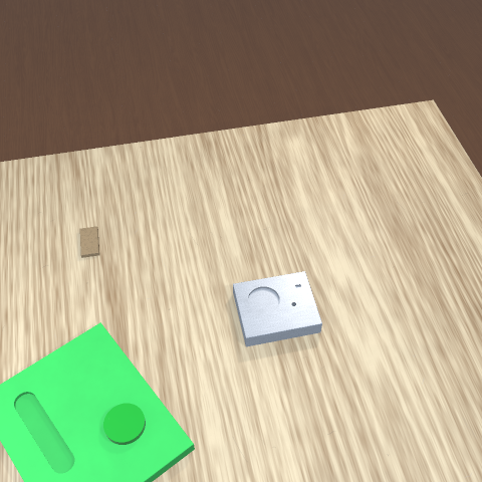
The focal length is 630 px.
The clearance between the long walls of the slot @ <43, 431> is 3 centimeters.
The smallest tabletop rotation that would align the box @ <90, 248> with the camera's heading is 10°.
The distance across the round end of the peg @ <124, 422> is 5 centimeters.
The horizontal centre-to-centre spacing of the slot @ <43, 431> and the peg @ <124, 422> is 10 centimeters.
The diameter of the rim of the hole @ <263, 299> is 5 centimeters.
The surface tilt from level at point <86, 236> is 0°.
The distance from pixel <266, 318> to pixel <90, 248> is 29 centimeters.
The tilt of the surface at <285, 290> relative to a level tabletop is 0°.
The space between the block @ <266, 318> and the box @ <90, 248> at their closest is 21 centimeters.
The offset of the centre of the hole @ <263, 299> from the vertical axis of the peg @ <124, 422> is 25 centimeters.
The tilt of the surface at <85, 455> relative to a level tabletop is 0°.
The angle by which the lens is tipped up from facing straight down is 38°.
